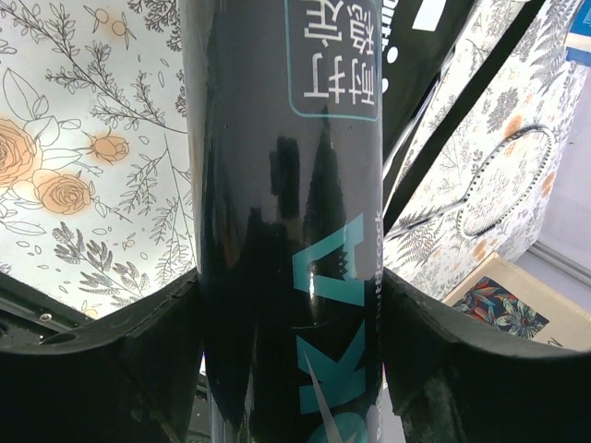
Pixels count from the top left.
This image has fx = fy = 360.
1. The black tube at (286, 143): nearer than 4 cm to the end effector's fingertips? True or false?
False.
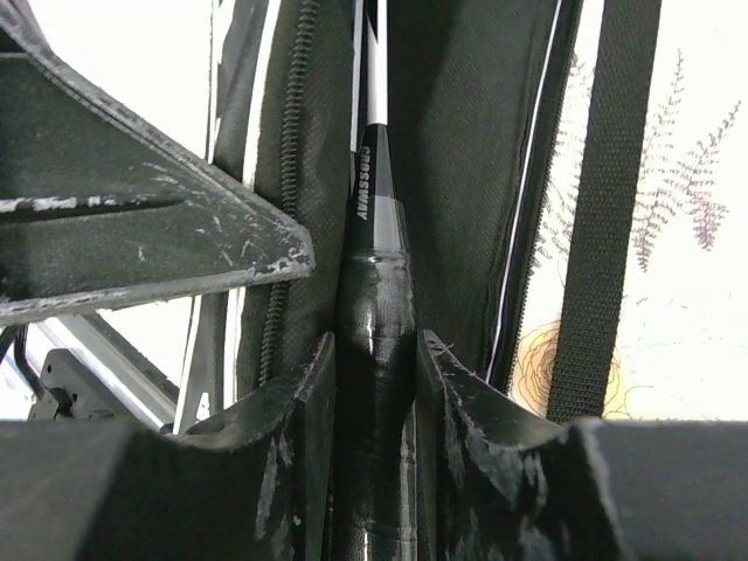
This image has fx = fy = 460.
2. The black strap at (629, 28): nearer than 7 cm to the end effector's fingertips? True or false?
False.
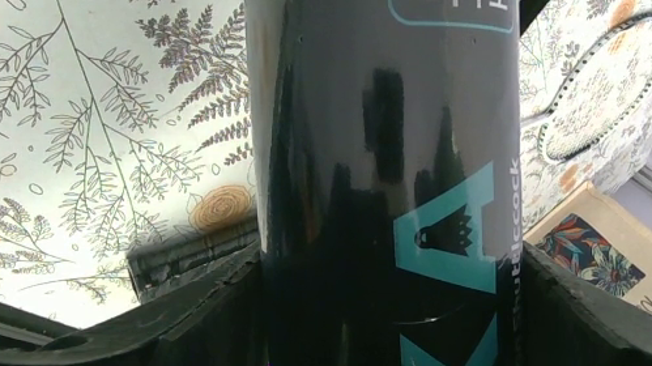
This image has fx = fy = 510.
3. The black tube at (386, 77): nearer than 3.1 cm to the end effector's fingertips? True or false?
False.
